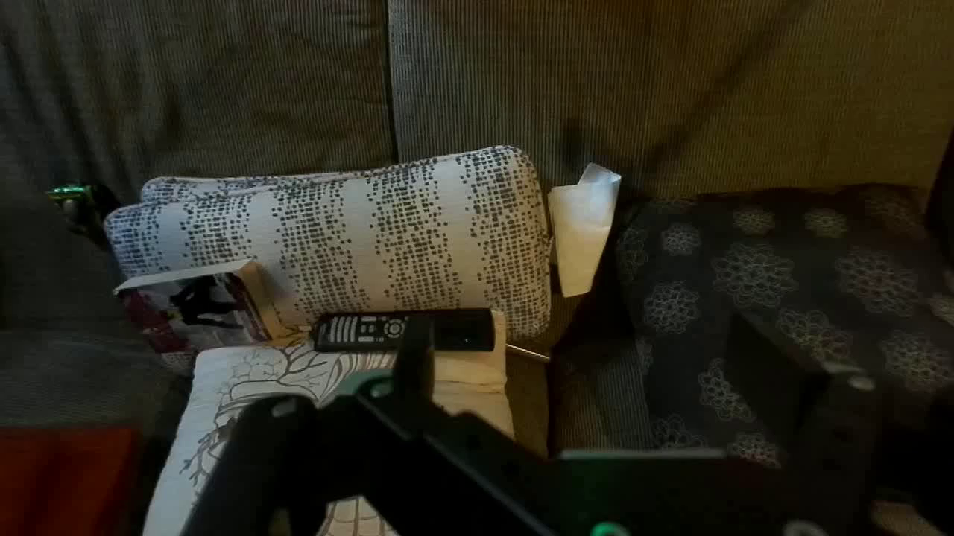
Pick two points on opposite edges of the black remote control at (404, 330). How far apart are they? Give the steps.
Physical size: about 23.5 cm
Endpoints: (311, 330), (494, 330)
Apparent size = 494 - 311 = 183 px
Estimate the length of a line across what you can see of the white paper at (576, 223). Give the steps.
Physical size: about 19.6 cm
Endpoints: (562, 294), (589, 164)
Apparent size = sqrt((589 - 562)^2 + (294 - 164)^2) = 133 px
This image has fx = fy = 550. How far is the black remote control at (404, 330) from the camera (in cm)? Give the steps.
Distance from the camera = focal length * physical size / apparent size = 550 * 23.5 / 183 = 70.6 cm
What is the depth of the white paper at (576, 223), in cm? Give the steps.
Distance from the camera = focal length * physical size / apparent size = 550 * 19.6 / 133 = 81.1 cm
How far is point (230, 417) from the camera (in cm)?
61.6
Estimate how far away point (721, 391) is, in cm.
64.3
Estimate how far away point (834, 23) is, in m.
0.729
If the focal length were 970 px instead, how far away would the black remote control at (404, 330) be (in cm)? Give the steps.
Distance from the camera = focal length * physical size / apparent size = 970 * 23.5 / 183 = 124.6 cm
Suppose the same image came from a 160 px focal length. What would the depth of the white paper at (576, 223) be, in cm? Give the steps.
Distance from the camera = focal length * physical size / apparent size = 160 * 19.6 / 133 = 23.6 cm
